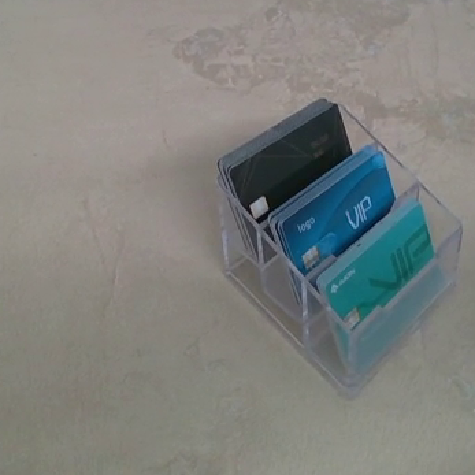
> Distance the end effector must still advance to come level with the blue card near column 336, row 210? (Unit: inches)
Approx. 7.0 inches.
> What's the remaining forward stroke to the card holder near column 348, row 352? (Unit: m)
Approx. 0.121 meters.
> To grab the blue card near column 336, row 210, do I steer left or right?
Right.
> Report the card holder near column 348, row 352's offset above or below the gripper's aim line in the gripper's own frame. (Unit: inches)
4.8 inches down.
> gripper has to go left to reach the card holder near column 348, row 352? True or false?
False.
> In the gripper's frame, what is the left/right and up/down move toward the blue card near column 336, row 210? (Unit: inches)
2.4 inches right, then 3.0 inches down.
